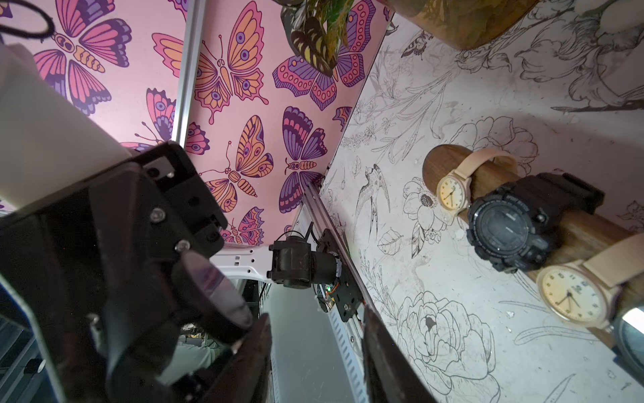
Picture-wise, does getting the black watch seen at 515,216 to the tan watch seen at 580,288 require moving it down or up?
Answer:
down
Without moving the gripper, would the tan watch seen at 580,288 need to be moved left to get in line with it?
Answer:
yes
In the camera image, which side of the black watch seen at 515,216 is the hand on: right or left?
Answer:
left
